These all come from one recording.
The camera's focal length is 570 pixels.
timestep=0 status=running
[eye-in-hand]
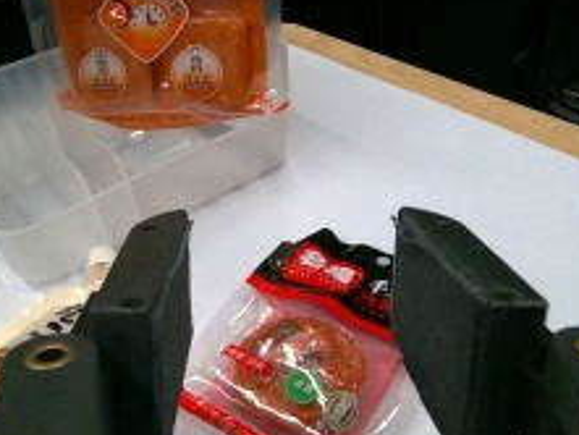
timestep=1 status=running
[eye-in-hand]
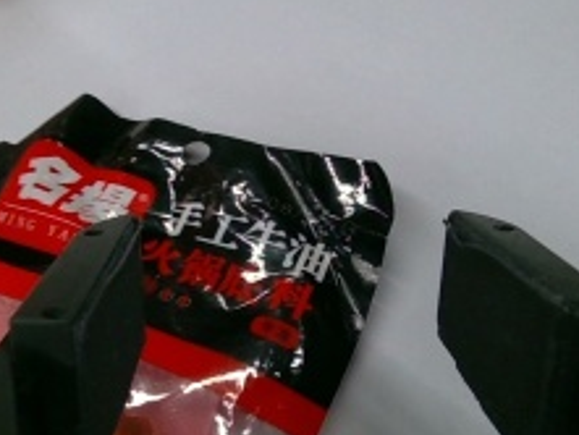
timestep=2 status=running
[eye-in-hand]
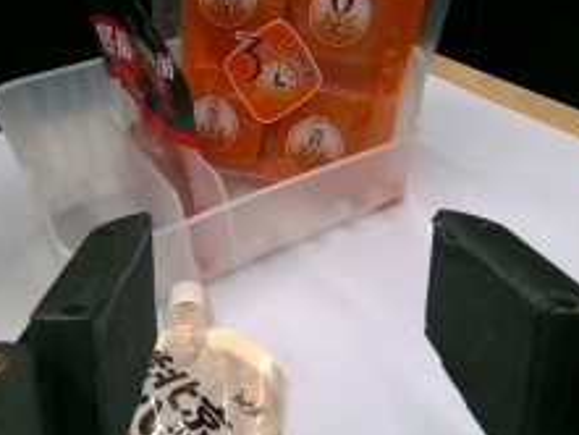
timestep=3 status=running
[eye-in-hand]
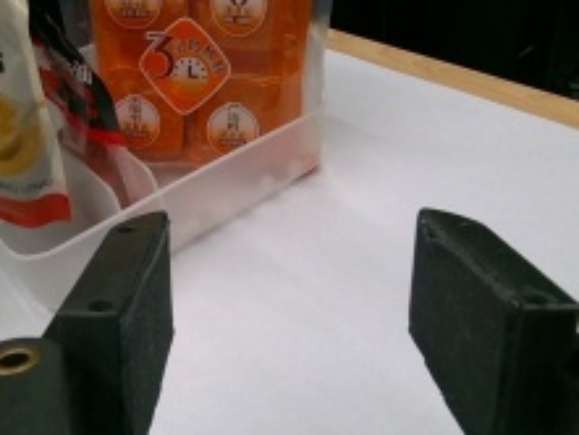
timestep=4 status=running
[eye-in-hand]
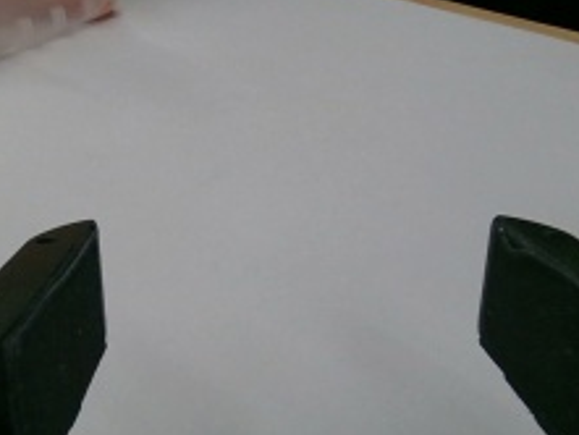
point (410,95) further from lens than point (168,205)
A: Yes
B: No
A

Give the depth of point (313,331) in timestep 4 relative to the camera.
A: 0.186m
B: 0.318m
A

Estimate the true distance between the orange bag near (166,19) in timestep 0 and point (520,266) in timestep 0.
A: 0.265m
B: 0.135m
A

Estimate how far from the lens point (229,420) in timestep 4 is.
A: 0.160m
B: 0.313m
A

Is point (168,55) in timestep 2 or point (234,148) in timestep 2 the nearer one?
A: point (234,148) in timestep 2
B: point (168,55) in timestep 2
B

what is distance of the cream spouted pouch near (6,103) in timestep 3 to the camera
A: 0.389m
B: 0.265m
B

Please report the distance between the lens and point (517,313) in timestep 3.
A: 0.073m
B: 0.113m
A

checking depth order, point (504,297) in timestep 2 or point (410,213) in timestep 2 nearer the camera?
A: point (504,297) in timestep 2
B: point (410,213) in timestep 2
A

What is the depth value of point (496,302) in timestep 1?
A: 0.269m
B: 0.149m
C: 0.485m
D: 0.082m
D

